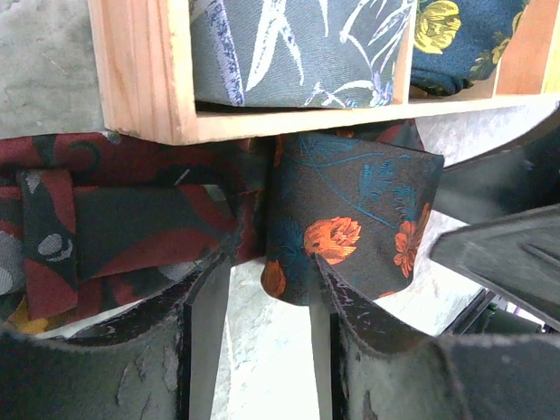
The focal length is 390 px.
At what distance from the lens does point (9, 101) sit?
114 millimetres

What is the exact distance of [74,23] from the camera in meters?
0.121

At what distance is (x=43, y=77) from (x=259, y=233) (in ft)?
0.358

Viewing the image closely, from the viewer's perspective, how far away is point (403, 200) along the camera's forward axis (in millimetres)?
166

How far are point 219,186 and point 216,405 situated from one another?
4.70 inches

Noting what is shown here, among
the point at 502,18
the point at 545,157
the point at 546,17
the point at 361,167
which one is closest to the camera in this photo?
the point at 361,167

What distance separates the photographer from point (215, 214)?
0.539 feet

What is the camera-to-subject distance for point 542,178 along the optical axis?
8.92 inches

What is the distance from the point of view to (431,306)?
1.261 ft

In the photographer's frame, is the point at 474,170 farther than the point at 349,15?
Yes

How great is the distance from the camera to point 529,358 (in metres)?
0.032

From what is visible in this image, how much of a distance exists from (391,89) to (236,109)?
0.071 m

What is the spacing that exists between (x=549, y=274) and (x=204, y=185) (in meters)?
0.149

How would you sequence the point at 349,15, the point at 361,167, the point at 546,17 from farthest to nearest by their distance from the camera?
the point at 546,17
the point at 361,167
the point at 349,15

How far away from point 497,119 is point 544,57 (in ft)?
0.309

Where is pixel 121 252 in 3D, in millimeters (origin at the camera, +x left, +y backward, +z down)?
(55, -135, 15)

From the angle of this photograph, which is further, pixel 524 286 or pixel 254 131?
pixel 524 286

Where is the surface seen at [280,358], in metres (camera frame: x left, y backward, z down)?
(-0.001, -0.234, 0.090)

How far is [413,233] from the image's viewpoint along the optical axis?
0.582 ft

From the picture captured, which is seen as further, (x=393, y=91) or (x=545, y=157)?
(x=545, y=157)

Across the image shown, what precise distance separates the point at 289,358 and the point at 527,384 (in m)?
0.223

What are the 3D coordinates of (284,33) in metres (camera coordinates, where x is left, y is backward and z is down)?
(-0.001, -0.104, -0.047)

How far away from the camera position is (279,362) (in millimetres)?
234
